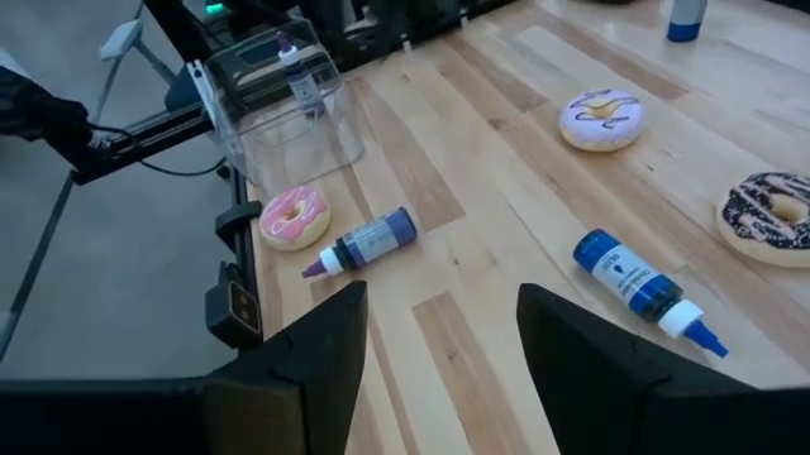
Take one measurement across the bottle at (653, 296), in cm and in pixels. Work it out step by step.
Physical span: about 3.3 cm
Edge pixels: (640, 315), (667, 278)
Apparent span = sqrt((667 - 640)^2 + (315 - 278)^2) = 46 px
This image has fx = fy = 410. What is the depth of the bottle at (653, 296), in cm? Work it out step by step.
Distance = focal length * physical span / apparent span = 410 * 3.3 / 46 = 29.4 cm
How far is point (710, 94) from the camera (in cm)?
45.1
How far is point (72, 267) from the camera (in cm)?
208.2
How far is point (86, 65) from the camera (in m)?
3.59
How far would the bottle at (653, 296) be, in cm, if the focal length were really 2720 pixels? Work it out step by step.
Distance = focal length * physical span / apparent span = 2720 * 3.3 / 46 = 195.1 cm
